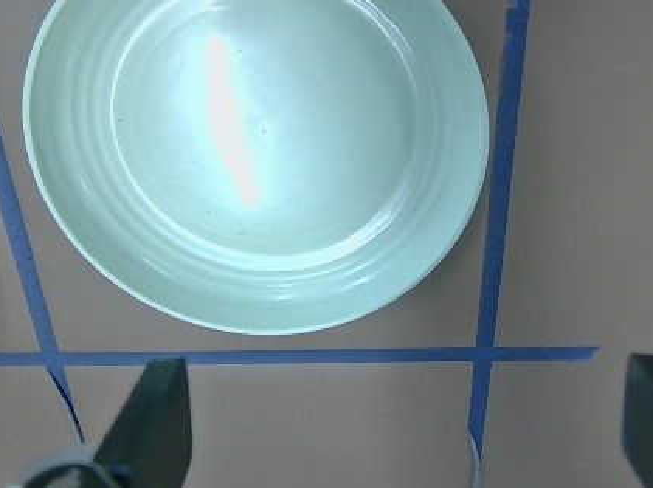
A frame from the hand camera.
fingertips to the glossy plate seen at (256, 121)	7 inches
